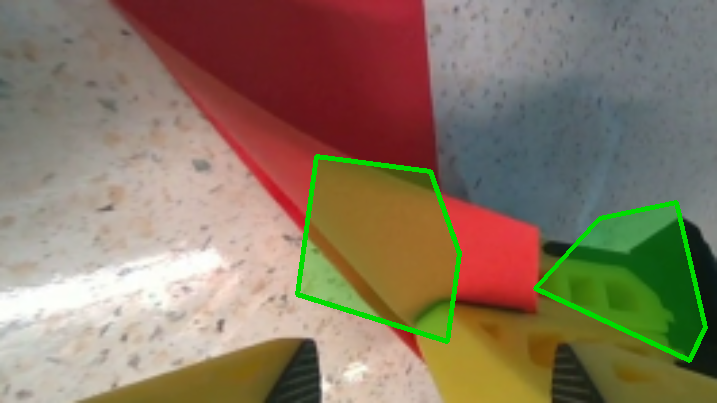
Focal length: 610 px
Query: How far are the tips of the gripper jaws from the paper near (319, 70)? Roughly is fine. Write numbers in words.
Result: Eight centimetres
